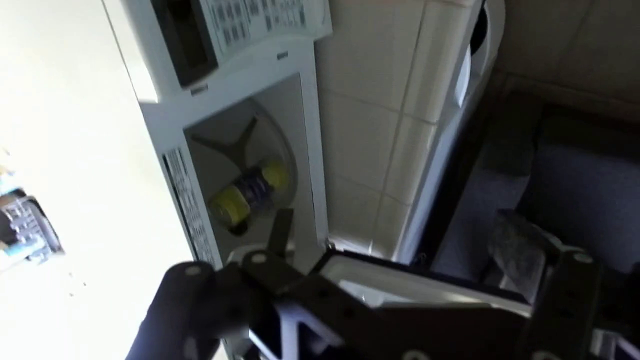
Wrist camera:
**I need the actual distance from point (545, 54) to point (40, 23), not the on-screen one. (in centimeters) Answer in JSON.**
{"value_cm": 131.6}

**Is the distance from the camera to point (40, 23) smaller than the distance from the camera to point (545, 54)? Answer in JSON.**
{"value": true}

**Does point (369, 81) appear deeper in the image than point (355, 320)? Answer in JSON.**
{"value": true}

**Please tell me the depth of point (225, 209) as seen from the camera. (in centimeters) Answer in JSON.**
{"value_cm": 56.1}

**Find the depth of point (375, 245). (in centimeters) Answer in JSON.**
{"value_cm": 69.4}

